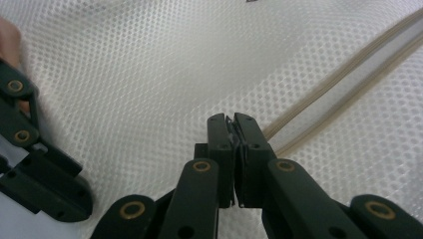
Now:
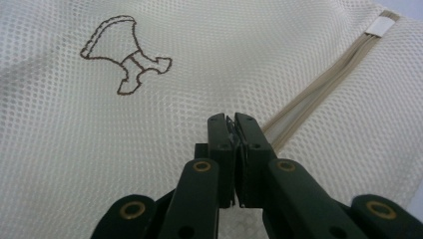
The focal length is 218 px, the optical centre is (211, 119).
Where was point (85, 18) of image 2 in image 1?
out of view
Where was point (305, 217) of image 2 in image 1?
on the gripper
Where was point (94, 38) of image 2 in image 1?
out of view
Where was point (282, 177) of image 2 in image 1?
on the gripper
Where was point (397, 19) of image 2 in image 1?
out of view
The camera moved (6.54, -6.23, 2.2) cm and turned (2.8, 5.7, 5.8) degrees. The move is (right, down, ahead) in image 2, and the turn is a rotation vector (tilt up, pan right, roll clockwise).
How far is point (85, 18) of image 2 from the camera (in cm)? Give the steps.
In image 1: out of view, so can't triangulate
Depth ≈ 17.5 cm
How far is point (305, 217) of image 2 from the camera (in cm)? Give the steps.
In image 1: it moves with the camera, so can't triangulate
Depth ≈ 4.7 cm
